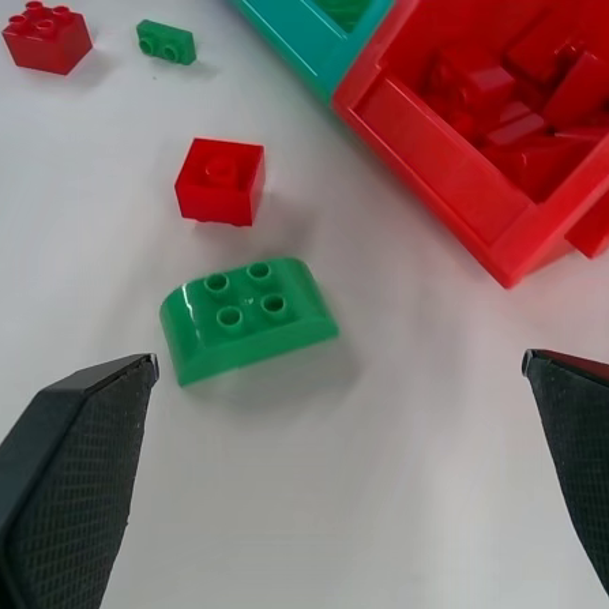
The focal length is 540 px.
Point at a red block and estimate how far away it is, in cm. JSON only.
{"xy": [221, 180], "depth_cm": 22.4}
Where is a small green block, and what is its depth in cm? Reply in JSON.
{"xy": [241, 316], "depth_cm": 18.7}
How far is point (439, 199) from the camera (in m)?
0.217
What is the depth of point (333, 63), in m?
0.253
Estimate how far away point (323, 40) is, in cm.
25.6
